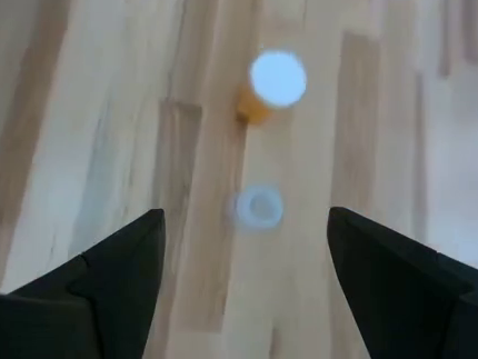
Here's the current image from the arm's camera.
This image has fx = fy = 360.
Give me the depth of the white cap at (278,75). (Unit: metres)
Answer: 0.278 metres
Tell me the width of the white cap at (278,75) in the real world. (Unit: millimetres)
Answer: 45 millimetres
